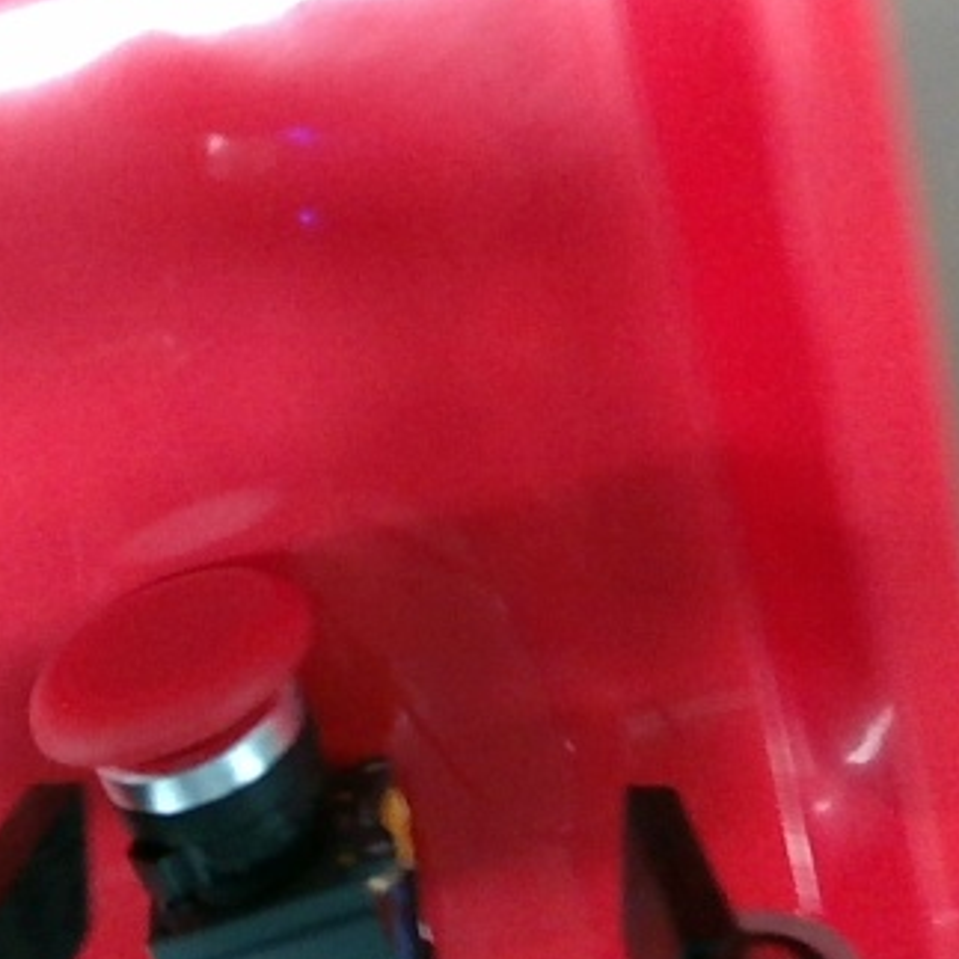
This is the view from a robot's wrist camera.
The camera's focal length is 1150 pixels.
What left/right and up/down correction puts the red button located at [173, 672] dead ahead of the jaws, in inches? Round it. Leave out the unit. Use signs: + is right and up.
-1, 1
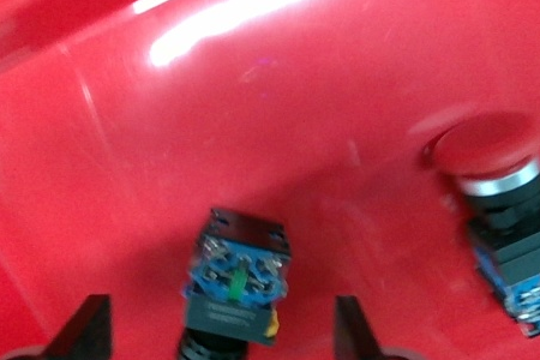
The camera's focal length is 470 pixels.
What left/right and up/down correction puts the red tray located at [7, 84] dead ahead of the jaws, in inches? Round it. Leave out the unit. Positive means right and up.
-4, 3
